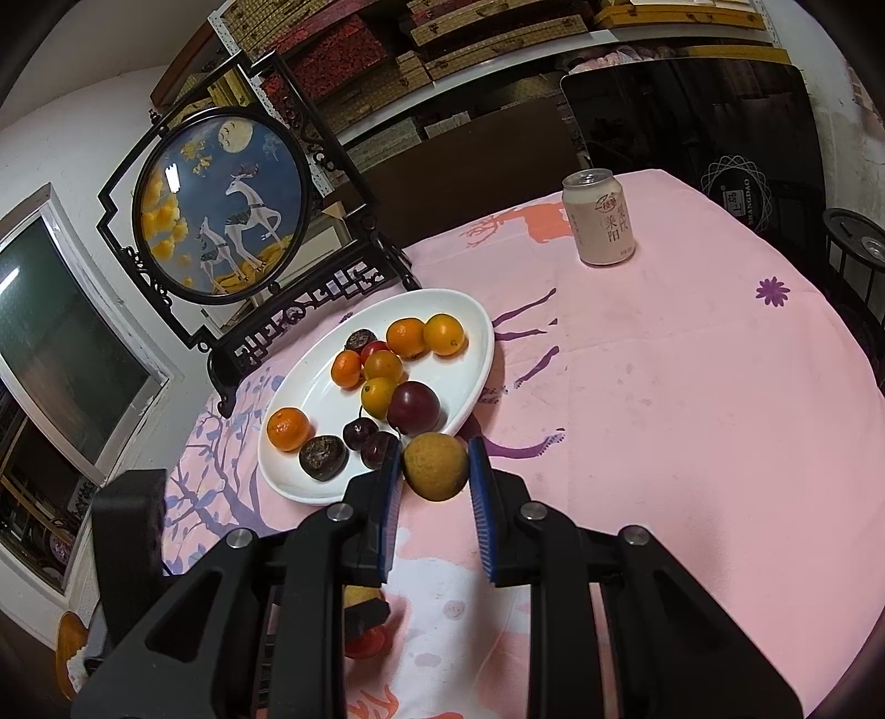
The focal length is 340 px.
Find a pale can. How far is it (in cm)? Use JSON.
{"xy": [594, 201], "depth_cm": 26.5}
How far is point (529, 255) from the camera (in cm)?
39.2
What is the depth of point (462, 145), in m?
0.928
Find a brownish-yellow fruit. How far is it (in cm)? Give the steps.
Position in the image: (435, 460)
Edges: (435, 432), (435, 501)
Size in pixels = 501 - 432 = 69 px
Real size ≈ 2.4 cm
Depth = focal length × real size / size in pixels = 340 × 2.4 / 69 = 11.8 cm
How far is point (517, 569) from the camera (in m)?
0.063
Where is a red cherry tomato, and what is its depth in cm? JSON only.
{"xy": [376, 345], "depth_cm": 33.8}
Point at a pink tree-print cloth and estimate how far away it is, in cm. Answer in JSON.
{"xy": [686, 390], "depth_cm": 17.7}
